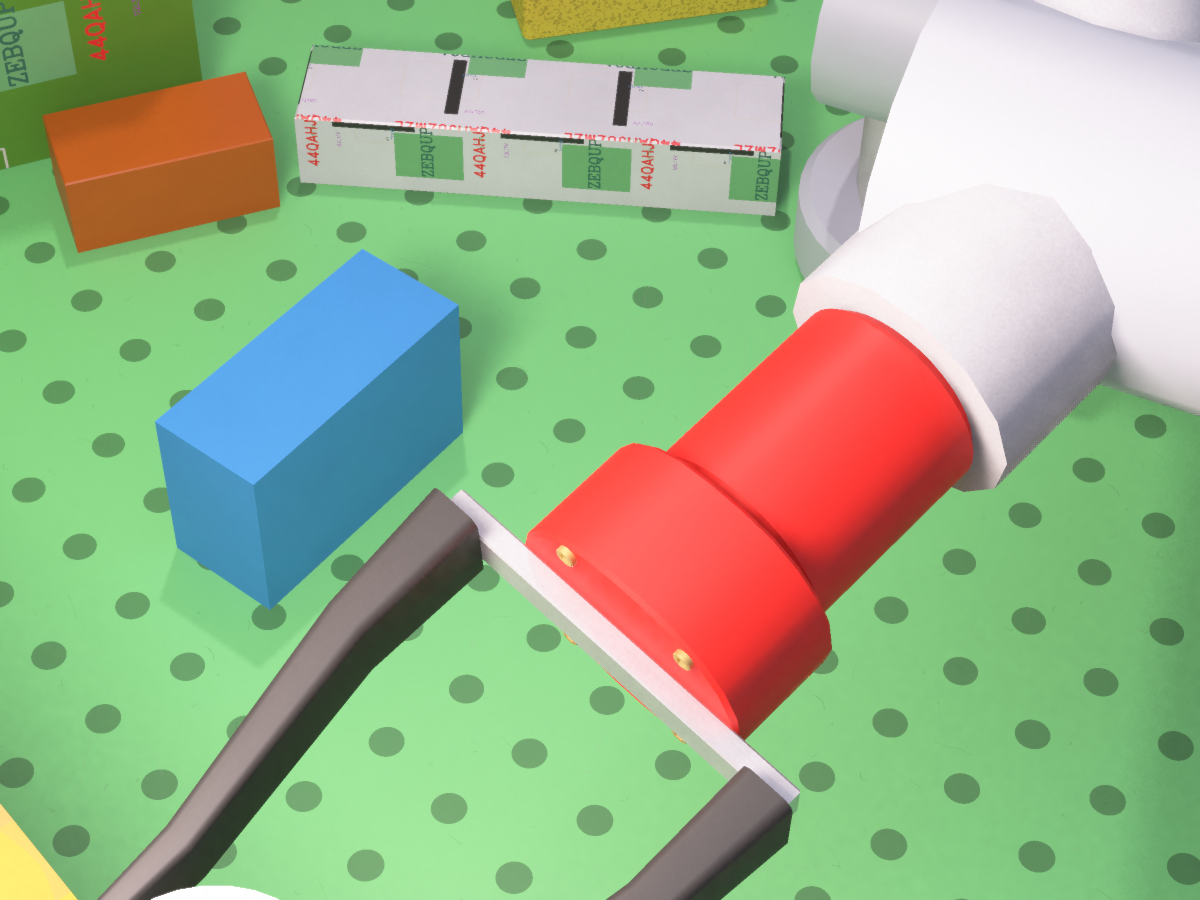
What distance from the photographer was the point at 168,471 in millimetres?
882

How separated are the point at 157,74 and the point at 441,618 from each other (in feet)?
0.95

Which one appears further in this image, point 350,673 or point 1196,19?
point 1196,19

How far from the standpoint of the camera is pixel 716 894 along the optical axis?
0.52 metres

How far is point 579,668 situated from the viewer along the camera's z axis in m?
0.89

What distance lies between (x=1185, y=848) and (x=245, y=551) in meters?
0.34

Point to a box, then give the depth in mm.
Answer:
(541, 129), 1016 mm

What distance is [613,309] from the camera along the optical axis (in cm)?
100.1

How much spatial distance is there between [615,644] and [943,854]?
13.19 inches

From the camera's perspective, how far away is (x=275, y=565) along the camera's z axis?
887 mm

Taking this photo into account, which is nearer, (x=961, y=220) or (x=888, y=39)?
(x=961, y=220)

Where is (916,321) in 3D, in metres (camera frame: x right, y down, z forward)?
(0.068, -0.028, 0.542)

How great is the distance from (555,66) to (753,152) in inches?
3.72

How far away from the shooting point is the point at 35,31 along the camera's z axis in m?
1.00

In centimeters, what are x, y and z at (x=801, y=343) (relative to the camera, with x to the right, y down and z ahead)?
(4.5, -2.4, 55.5)

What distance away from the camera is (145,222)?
1016mm

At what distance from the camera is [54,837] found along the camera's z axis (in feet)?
2.74

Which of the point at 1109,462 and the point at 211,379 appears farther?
the point at 1109,462
